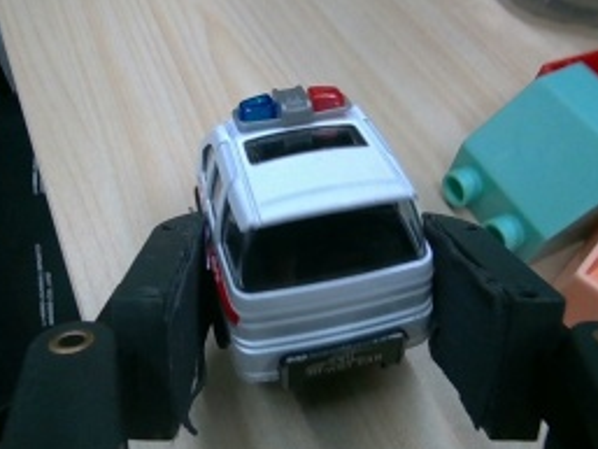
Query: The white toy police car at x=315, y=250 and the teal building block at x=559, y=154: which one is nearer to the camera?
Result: white toy police car
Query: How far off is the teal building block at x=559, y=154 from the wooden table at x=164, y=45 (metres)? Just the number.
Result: 0.124
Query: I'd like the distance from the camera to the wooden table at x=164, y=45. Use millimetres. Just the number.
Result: 167
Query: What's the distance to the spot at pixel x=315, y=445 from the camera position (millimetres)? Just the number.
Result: 104
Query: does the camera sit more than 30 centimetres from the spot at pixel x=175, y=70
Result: No
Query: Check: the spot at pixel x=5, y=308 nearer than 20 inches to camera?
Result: Yes
